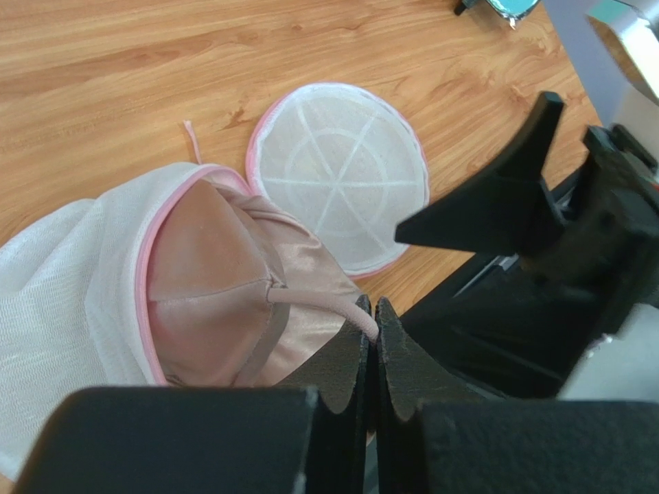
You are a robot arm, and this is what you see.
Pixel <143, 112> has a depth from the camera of 0.318 metres.
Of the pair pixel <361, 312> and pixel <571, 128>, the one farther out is pixel <571, 128>.
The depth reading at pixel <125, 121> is 0.312 metres.
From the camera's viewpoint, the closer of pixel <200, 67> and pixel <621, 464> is pixel <621, 464>.
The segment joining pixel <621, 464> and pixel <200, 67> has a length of 0.368 metres.
